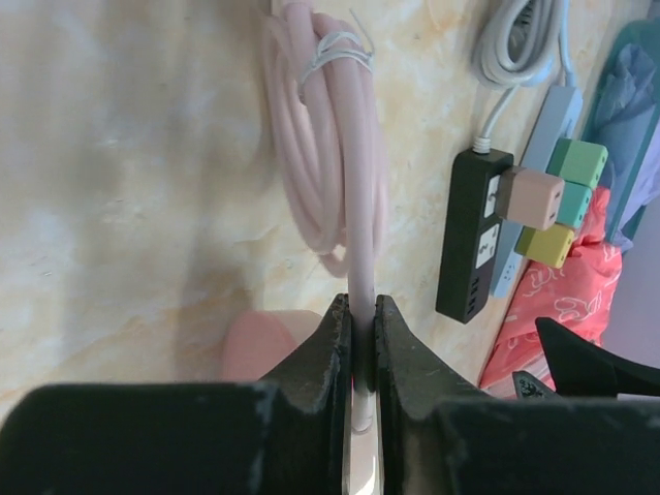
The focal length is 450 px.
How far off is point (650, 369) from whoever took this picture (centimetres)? The camera is 35 cm from point (650, 369).
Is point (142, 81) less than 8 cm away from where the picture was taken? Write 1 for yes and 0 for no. 0
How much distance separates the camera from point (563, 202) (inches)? Approximately 17 in.
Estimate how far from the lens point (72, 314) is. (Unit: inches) Looks like 7 in.
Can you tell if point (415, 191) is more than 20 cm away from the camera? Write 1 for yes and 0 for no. 1
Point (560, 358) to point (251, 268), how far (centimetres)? They're about 29 cm apart.
